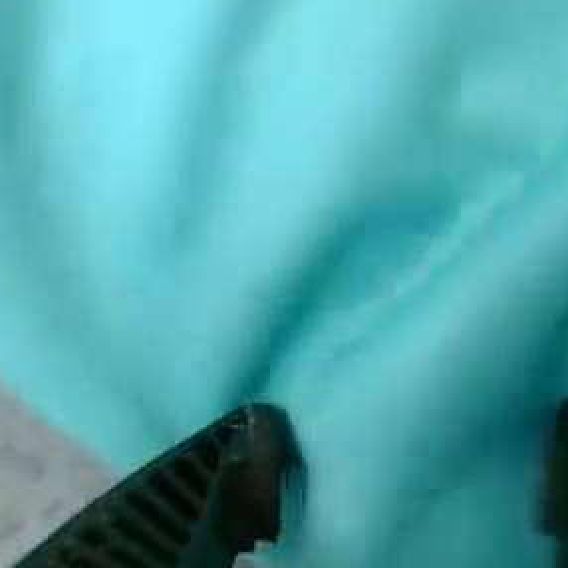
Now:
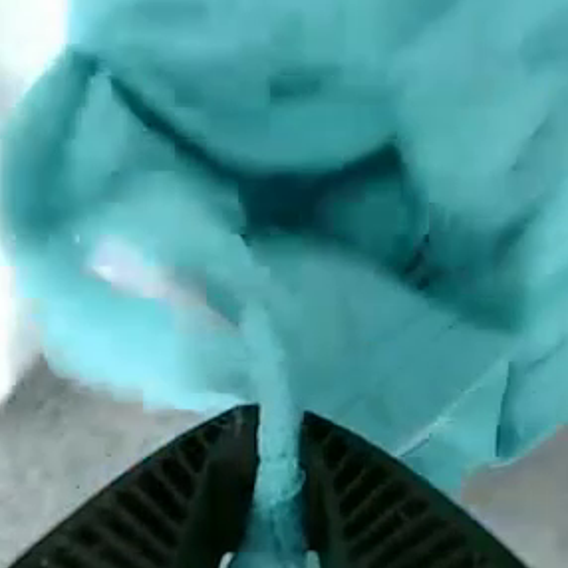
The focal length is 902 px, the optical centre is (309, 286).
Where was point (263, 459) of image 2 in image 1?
moved
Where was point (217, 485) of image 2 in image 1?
on the gripper
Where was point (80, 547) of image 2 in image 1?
on the gripper
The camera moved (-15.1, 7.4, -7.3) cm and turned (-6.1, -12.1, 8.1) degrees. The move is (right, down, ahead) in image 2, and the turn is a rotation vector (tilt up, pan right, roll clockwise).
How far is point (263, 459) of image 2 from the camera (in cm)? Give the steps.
In image 1: it moved, so can't triangulate
Depth: about 12.0 cm
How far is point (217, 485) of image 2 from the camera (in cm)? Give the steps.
In image 1: it moves with the camera, so can't triangulate
Depth: about 11.6 cm
